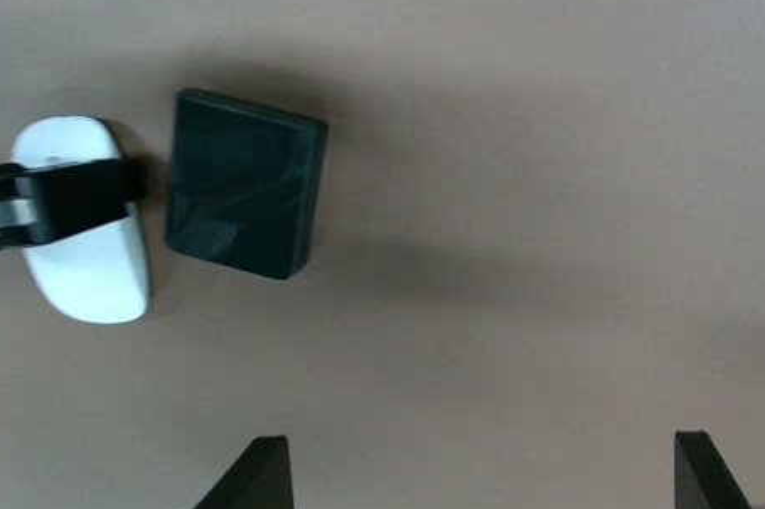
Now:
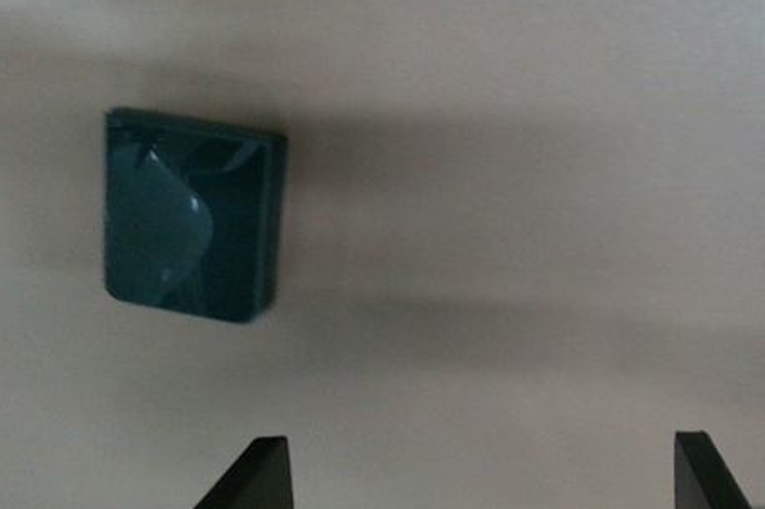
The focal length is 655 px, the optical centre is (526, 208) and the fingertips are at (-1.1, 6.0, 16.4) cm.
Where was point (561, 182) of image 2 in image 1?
[565, 160]
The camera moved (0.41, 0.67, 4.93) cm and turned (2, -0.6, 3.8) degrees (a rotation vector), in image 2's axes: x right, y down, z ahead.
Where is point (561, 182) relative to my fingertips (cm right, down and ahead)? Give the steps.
Same point in image 1: (565, 160)
Lens distortion: small
Without the rotation = (565, 160) rotated by (-2, 0.6, -3.8) degrees = (569, 180)
Parallax in x = 569 - 561 = 8 px, too small to triangulate
Depth by eye ≈ 26.3 cm
Right of the camera = (x - centre x) × depth / focal length = (561 - 526) × 26.3 / 655 = 1.4 cm
Down from the camera = (y - centre y) × depth / focal length = (182 - 208) × 26.3 / 655 = -1.0 cm
From the fingertips = (right, down, depth) - fingertips = (1.4, -1.0, 26.3) - (-1.1, 6.0, 16.4) = (2.5, -7.0, 9.9) cm
Between the fingers? no
